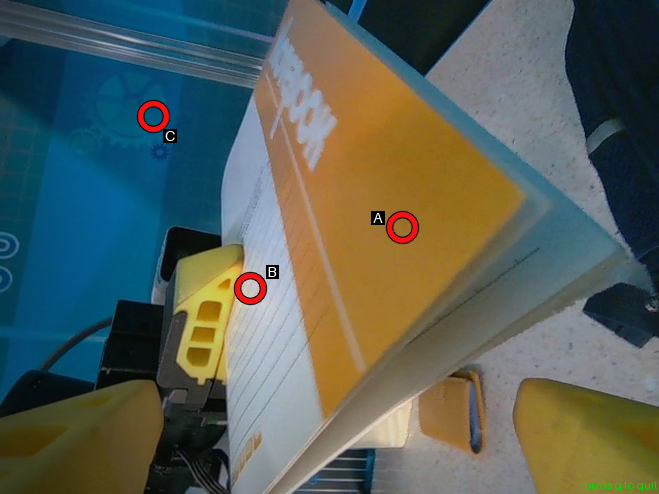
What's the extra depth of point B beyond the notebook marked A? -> 0.086 meters
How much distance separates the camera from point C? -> 0.705 meters
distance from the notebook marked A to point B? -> 0.099 meters
